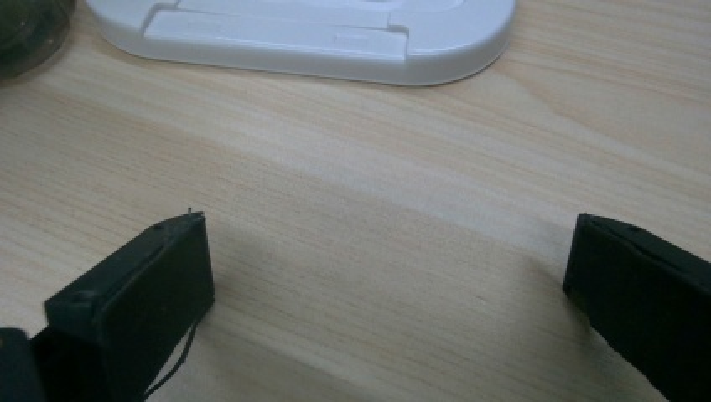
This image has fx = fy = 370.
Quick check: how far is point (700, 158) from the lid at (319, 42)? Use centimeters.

13.0 centimeters

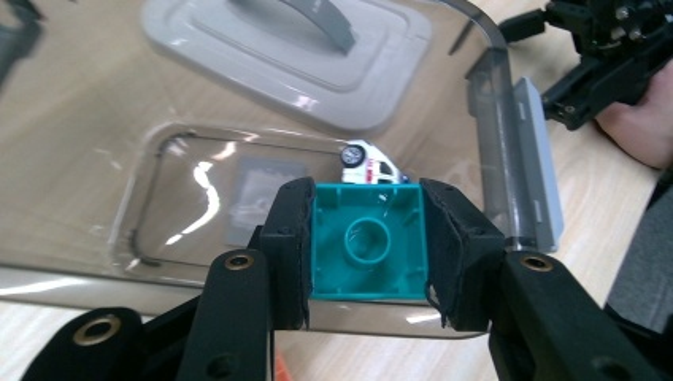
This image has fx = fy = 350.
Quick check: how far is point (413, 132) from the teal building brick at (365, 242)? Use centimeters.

21.0 centimeters

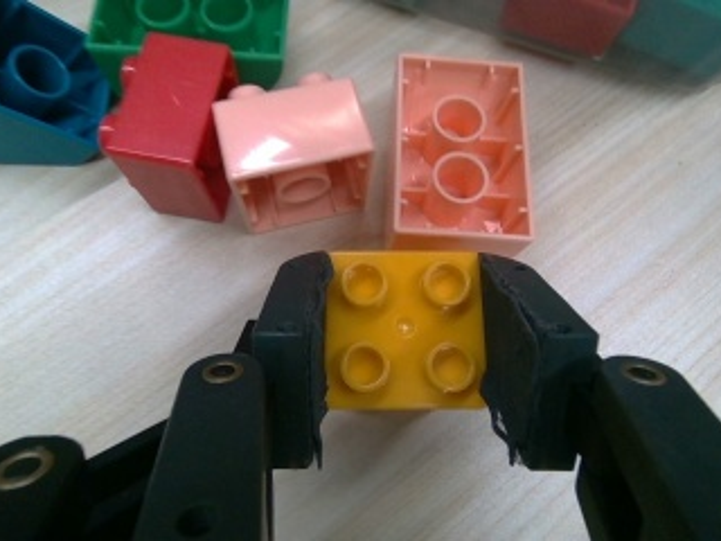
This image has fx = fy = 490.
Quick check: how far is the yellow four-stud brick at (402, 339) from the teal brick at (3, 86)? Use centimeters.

11.3 centimeters

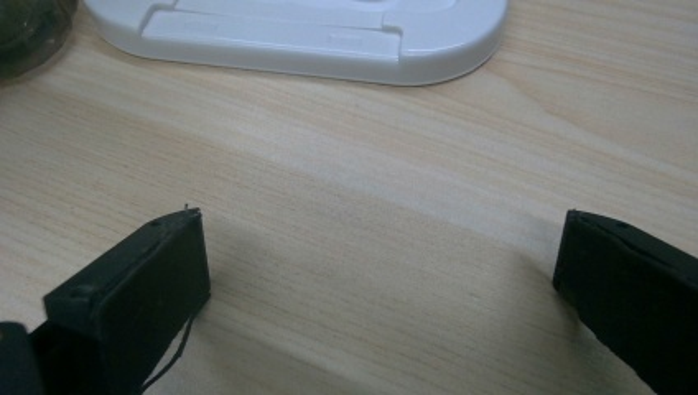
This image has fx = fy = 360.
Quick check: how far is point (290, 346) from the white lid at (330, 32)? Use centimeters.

10.5 centimeters

